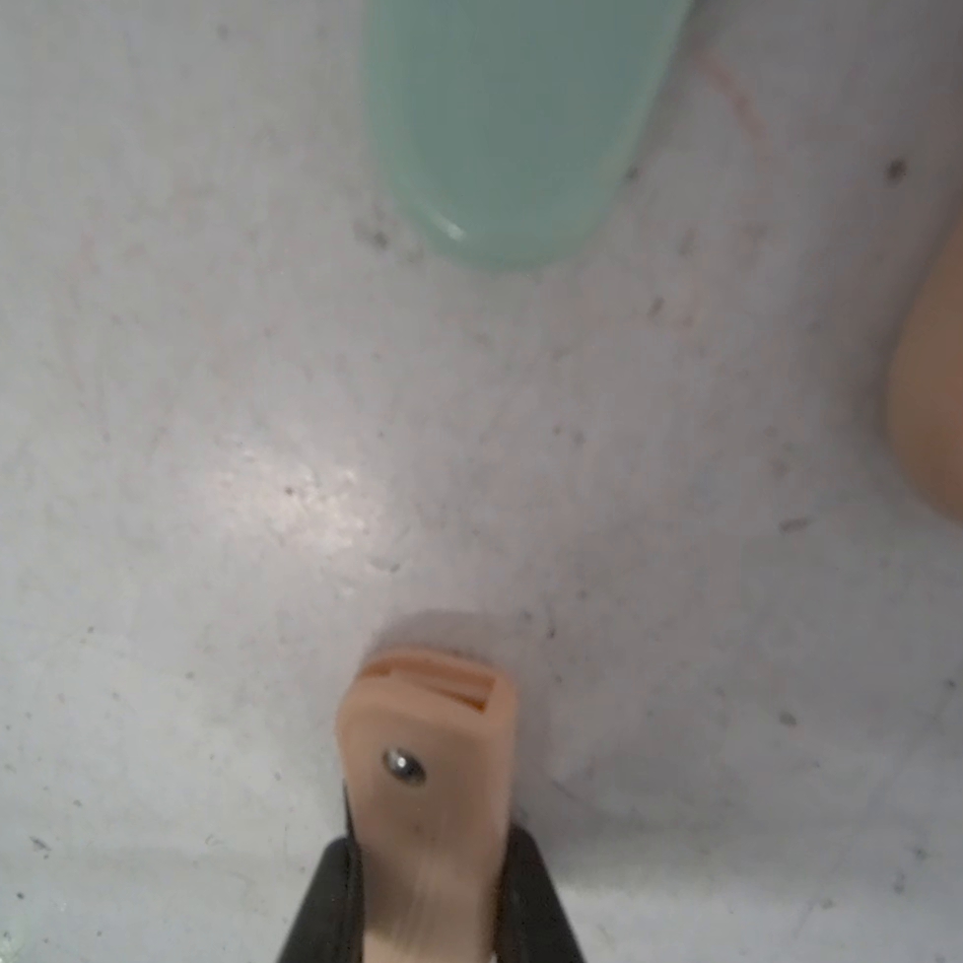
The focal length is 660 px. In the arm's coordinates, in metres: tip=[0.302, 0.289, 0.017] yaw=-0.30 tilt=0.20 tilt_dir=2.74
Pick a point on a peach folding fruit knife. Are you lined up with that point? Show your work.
Peach folding fruit knife: at (427, 828)
Going straight down, the gripper lands at: (434, 874)
Error right in the image ≈ 0.001 m
Error up in the image ≈ 0.017 m
Image right, in the arm's axes = (cos(yaw), sin(yaw)) = (cos(-0.30), sin(-0.30)) = (0.955, -0.296)
Image up, in the arm's axes = (-sin(yaw), cos(yaw)) = (0.296, 0.955)
Move = error right · image right + error up · image up = 0.001 · (0.955, -0.296) + 0.017 · (0.296, 0.955) = (0.006, 0.016) m
New position = tip + move = (0.302, 0.289) + (0.006, 0.016) = (0.308, 0.305) m
Length of the move = √(0.006² + 0.016²) = 0.017 m
Lined up (within 0.02 m)? 0.017 < 0.02, so yes
